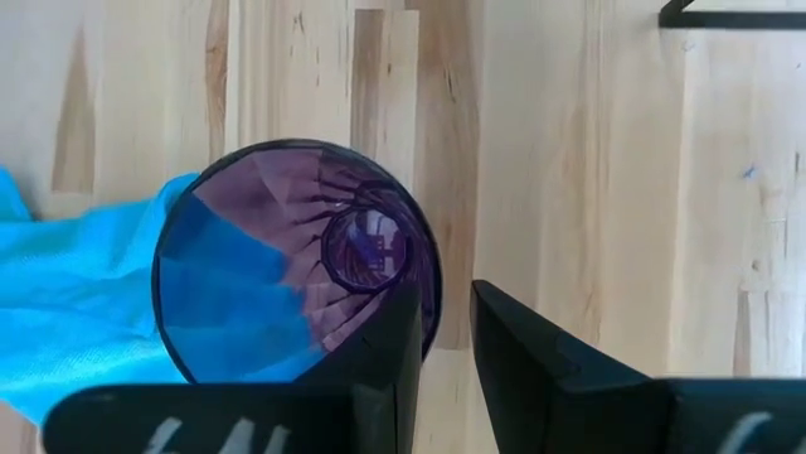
Do the fingers need to come up or go down in the wrist cam's view to aim at the light blue cloth at (79, 336)?
Answer: Move down in the image.
tcp to the light blue cloth at (79, 336) along the approach axis, how far
Roughly is fine.
Answer: Still 5 inches.
left or right of the gripper, the light blue cloth at (79, 336)?
Answer: Pretty sure it's left.
